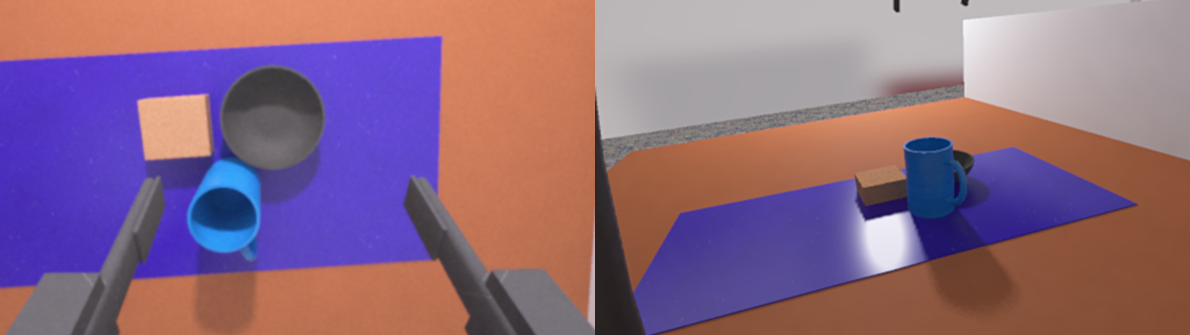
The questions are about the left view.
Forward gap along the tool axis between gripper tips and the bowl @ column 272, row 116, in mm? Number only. 273
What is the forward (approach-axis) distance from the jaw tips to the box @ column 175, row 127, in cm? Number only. 24.1
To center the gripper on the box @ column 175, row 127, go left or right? left
